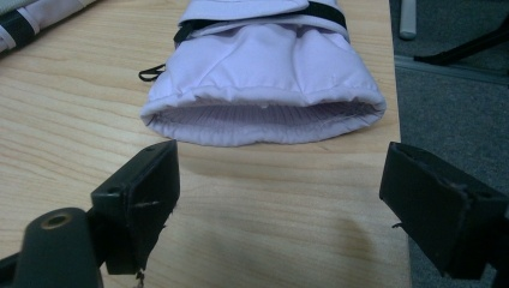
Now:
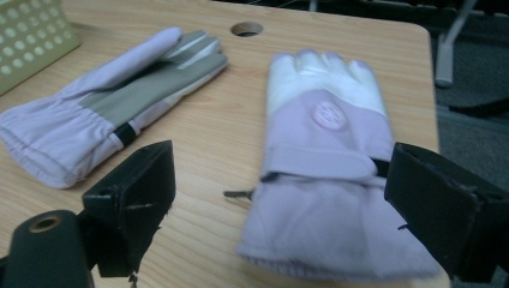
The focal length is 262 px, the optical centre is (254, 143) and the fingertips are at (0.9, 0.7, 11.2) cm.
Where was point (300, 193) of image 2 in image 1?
[220, 45]
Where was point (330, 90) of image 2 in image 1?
out of view
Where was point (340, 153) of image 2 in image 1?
out of view
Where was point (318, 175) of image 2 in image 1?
[240, 17]
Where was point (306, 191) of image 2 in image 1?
[228, 43]
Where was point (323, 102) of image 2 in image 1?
out of view
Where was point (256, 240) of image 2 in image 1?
[161, 94]
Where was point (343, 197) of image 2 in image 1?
[271, 37]
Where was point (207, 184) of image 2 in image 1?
[122, 72]
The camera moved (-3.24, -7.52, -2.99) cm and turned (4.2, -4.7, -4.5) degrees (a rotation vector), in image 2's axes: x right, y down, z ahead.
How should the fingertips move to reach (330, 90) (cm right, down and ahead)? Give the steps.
Match in image 1: out of view, so can't triangulate
Depth: about 23.2 cm
Right of the camera = (x - centre x) * depth / focal length = (330 - 254) * 23.2 / 262 = 6.7 cm
Down from the camera = (y - centre y) * depth / focal length = (90 - 143) * 23.2 / 262 = -4.7 cm
Offset = (right, down, depth) - fingertips = (6.7, -4.7, 23.2) - (0.9, 0.7, 11.2) = (5.8, -5.4, 12.0) cm
Would the fingertips close on that exact spot? no
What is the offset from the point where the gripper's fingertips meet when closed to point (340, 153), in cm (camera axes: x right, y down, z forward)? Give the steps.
Match in image 1: out of view, so can't triangulate
Depth: about 17.8 cm
Right of the camera = (x - centre x) * depth / focal length = (340 - 254) * 17.8 / 262 = 5.8 cm
Down from the camera = (y - centre y) * depth / focal length = (153 - 143) * 17.8 / 262 = 0.7 cm
Offset = (right, down, depth) - fingertips = (5.8, 0.7, 17.8) - (0.9, 0.7, 11.2) = (4.9, 0.0, 6.6) cm
Would the fingertips close on that exact spot? no
